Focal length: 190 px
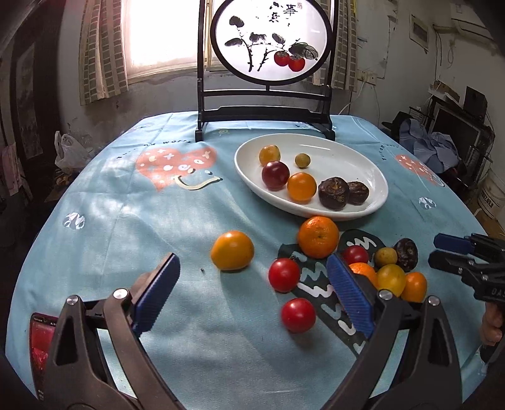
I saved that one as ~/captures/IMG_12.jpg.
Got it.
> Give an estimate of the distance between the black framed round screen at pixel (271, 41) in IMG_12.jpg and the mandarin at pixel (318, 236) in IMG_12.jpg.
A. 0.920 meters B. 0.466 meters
B. 0.466 meters
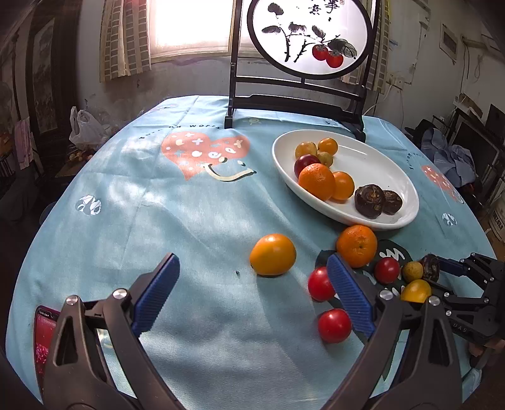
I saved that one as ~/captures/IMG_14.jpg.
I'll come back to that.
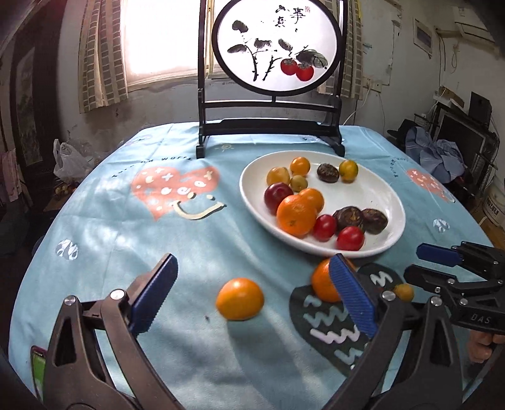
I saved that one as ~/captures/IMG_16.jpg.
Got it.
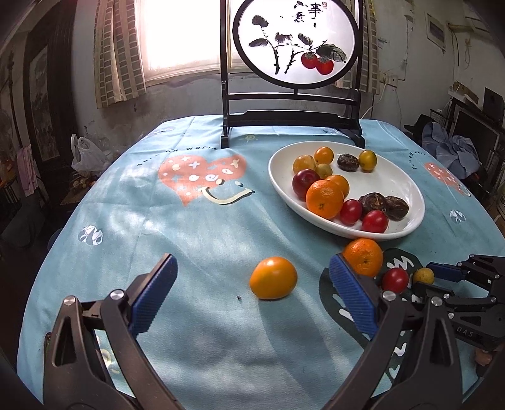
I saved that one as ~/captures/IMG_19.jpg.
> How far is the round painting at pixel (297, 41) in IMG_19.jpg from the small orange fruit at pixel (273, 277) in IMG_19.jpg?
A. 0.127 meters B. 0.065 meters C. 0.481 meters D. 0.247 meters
C. 0.481 meters
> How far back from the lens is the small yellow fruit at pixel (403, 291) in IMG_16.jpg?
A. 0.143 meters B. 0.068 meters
A. 0.143 meters
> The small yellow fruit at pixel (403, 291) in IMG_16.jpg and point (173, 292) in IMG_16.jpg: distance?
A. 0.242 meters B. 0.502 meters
A. 0.242 meters
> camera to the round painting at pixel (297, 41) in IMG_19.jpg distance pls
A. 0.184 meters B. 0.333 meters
B. 0.333 meters
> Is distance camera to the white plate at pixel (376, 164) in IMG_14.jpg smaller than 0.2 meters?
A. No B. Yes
A. No
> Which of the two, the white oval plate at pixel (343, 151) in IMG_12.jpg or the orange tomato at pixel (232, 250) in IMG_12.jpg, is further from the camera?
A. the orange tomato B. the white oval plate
B. the white oval plate
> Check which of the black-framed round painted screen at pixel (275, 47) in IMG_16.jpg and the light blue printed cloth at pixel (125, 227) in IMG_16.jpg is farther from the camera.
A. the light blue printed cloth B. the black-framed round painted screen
B. the black-framed round painted screen
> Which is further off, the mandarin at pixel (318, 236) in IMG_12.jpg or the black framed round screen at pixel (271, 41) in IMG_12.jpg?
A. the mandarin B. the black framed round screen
B. the black framed round screen
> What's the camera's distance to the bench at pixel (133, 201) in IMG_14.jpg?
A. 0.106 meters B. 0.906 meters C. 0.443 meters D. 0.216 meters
D. 0.216 meters
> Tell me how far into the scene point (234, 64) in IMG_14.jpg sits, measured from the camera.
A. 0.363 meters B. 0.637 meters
A. 0.363 meters
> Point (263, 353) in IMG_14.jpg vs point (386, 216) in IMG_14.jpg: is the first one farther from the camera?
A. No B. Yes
A. No
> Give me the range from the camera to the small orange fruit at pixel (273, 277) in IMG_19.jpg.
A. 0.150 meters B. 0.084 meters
A. 0.150 meters
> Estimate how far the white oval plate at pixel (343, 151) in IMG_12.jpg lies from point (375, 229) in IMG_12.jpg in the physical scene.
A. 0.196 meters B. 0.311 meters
A. 0.196 meters
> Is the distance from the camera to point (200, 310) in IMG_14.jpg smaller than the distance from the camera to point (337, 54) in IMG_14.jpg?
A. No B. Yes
B. Yes
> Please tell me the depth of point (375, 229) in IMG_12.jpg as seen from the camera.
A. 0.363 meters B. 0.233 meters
B. 0.233 meters
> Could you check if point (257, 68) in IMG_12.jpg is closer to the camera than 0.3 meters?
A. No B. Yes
A. No
